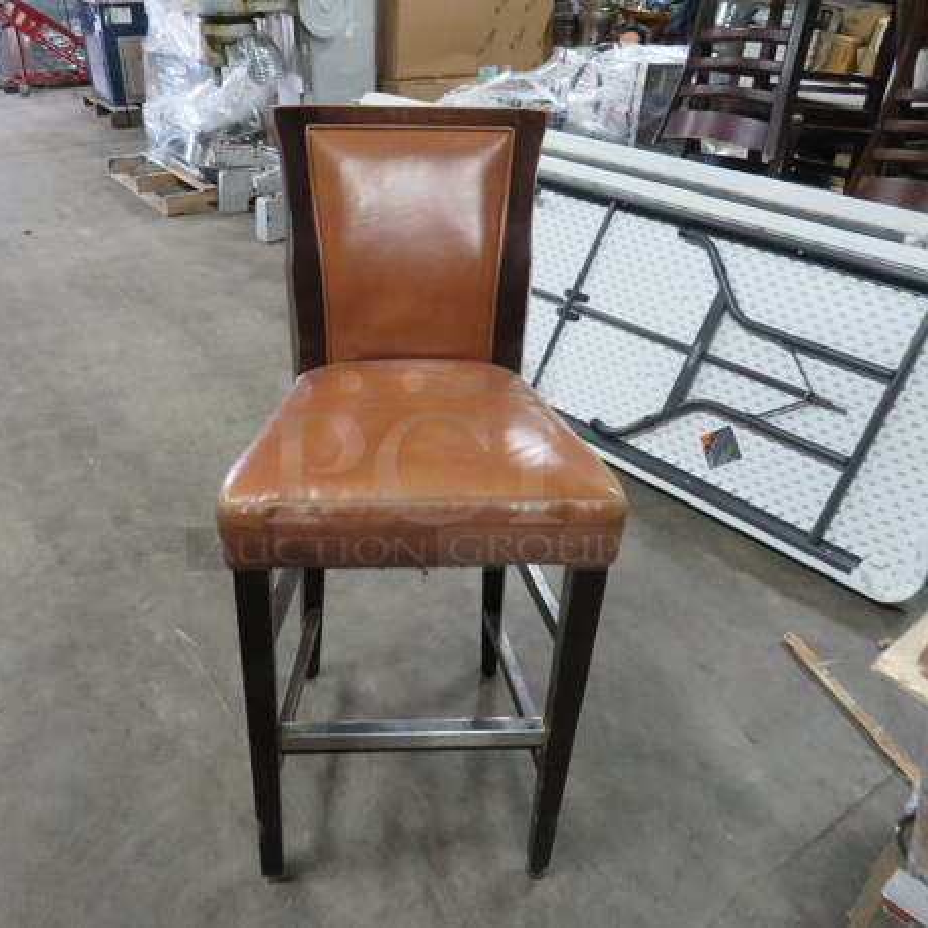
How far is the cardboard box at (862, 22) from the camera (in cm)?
396.9
